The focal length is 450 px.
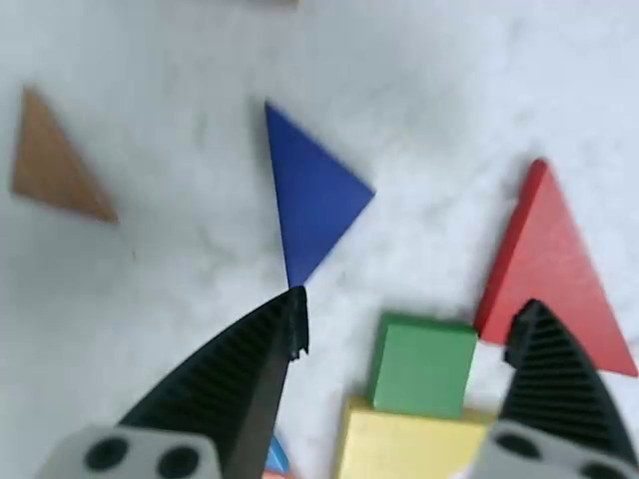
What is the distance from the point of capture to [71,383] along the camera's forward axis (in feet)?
0.564

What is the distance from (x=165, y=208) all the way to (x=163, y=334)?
0.159 ft

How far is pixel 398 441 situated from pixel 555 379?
0.327ft

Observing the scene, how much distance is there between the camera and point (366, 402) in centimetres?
17.9

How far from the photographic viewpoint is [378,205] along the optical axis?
0.166m

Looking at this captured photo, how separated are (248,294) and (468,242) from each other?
3.40 inches

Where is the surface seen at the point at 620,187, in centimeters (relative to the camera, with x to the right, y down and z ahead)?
(11.1, -2.0, 17.1)

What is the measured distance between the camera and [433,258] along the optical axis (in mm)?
173

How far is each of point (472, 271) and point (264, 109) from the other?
0.325 ft

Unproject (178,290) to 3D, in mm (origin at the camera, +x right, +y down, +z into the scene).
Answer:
(-56, 19, 168)

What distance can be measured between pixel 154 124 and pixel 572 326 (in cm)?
17.0

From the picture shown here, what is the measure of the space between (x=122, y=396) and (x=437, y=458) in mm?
127

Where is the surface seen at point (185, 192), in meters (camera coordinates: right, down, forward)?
(-0.051, -0.017, 0.160)

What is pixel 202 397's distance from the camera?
0.089 metres

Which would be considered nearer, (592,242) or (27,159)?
(27,159)

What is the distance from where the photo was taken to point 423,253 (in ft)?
0.564

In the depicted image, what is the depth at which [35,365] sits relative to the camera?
0.169 meters

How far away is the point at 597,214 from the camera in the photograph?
0.568ft

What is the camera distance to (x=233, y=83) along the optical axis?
0.153 m

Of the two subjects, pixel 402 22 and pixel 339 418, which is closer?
pixel 402 22
